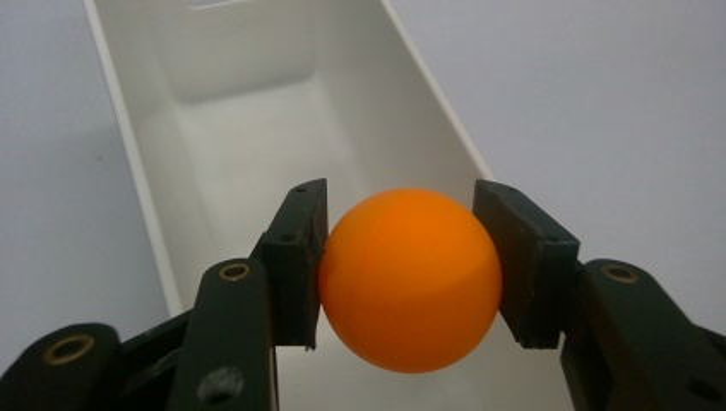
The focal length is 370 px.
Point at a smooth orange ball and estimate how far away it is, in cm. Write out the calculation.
Position in the image: (410, 273)
Opposite edges: (329, 240), (492, 321)
Span in pixels = sqrt((492 - 329)^2 + (321 - 240)^2) = 182 px
Physical span: about 4.2 cm
Depth = focal length * physical span / span in pixels = 370 * 4.2 / 182 = 8.5 cm
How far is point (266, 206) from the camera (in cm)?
20.2
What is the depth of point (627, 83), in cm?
27.7
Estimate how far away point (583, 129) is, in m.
0.255
